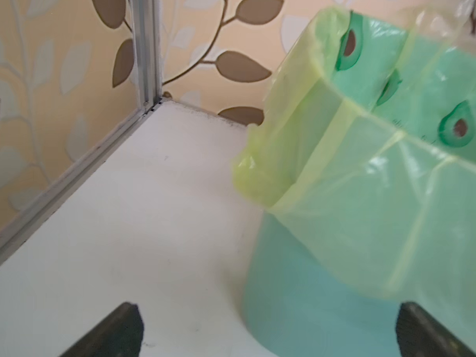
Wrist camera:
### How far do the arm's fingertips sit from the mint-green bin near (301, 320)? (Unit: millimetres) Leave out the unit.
134

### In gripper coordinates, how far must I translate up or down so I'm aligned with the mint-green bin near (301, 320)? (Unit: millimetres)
down: 109

